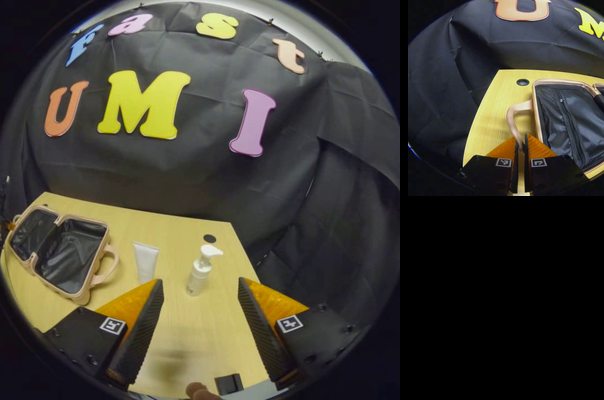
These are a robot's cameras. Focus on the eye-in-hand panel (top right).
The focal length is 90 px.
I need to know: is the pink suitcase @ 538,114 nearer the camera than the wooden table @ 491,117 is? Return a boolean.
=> true
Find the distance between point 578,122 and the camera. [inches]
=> I'd say 5.5 inches.
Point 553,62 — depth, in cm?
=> It's 35.4 centimeters away.
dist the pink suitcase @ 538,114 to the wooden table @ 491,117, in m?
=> Estimated: 0.134 meters.
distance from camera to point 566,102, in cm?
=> It's roughly 18.5 centimeters from the lens.
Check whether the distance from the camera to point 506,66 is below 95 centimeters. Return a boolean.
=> true
